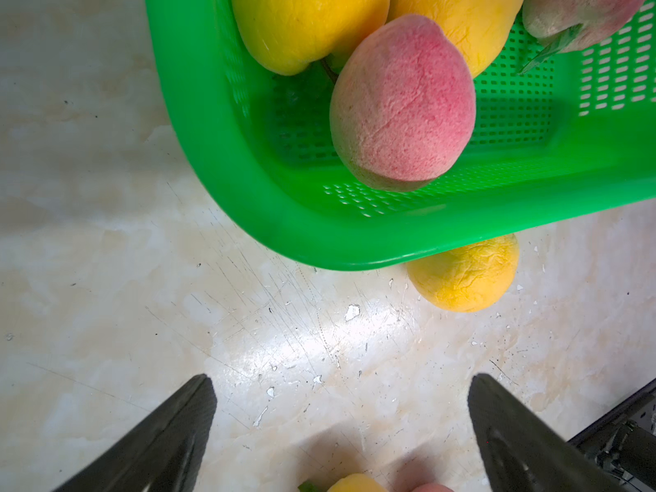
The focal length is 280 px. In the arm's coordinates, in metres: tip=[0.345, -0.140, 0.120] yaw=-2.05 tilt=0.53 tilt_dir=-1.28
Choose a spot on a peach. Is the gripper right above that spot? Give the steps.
Peach: pixel (402, 106)
Going straight down, the gripper lands at: (278, 298)
Gap right in the image ≈ 0.036 m
Gap up in the image ≈ 0.099 m
Image right, in the arm's axes = (cos(yaw), sin(yaw)) = (cos(-2.05), sin(-2.05)) = (-0.461, -0.887)
Image up, in the arm's axes = (-sin(yaw), cos(yaw)) = (0.887, -0.461)
Move = gap right × image right + gap up × image up = 0.036 × (-0.461, -0.887) + 0.099 × (0.887, -0.461) = (0.071, -0.078) m
Target = tip + move = (0.345, -0.140) + (0.071, -0.078) = (0.416, -0.218) m
Length of the move = √(0.071² + (-0.078)²) = 0.105 m
Lined up (within 0.02 m)? 0.105 ≥ 0.02, so no
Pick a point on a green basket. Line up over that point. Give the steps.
Green basket: pixel (593, 135)
Going straight down, the gripper lands at: (278, 298)
Gap right in the image ≈ 0.295 m
Gap up in the image ≈ 0.122 m
Image right, in the arm's axes = (cos(yaw), sin(yaw)) = (cos(-2.05), sin(-2.05)) = (-0.461, -0.887)
Image up, in the arm's axes = (-sin(yaw), cos(yaw)) = (0.887, -0.461)
Move = gap right × image right + gap up × image up = 0.295 × (-0.461, -0.887) + 0.122 × (0.887, -0.461) = (-0.028, -0.318) m
Target = tip + move = (0.345, -0.140) + (-0.028, -0.318) = (0.317, -0.458) m
Length of the move = √((-0.028)² + (-0.318)²) = 0.319 m
Lined up to begin with (within 0.02 m)? 0.319 ≥ 0.02, so no
